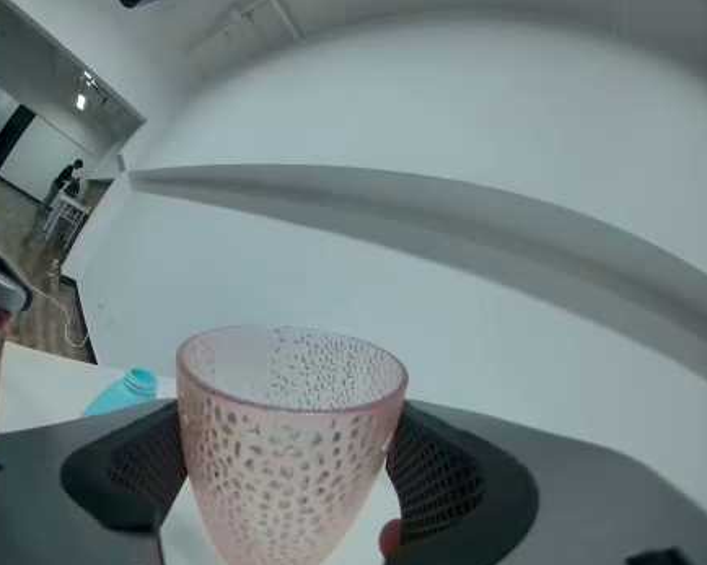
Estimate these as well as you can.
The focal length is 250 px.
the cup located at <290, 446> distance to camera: 5 cm
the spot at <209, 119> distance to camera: 148 cm
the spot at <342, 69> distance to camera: 110 cm
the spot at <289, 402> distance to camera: 10 cm
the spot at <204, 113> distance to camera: 161 cm
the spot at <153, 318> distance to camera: 99 cm
